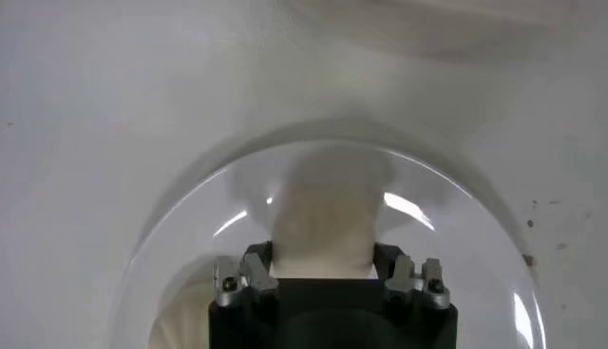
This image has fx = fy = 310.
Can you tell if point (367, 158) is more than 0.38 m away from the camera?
no

